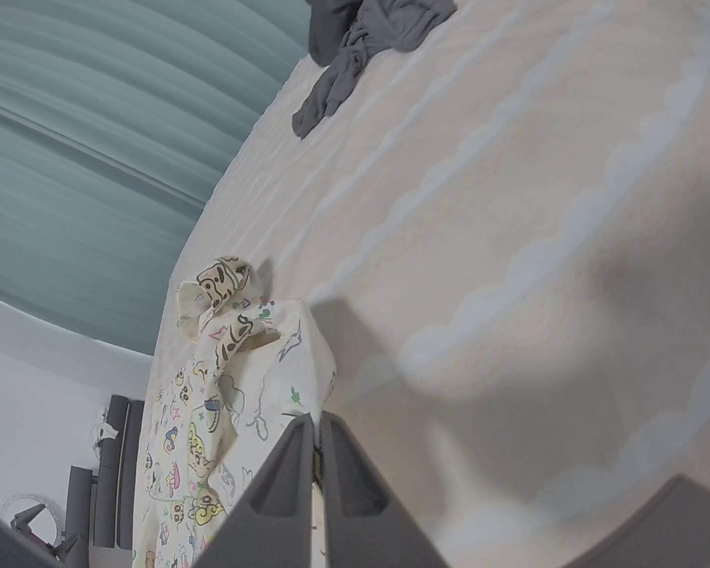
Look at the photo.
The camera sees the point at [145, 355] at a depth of 75 inches.
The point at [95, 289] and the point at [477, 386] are 90 inches apart.
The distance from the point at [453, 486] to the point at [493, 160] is 6 inches.
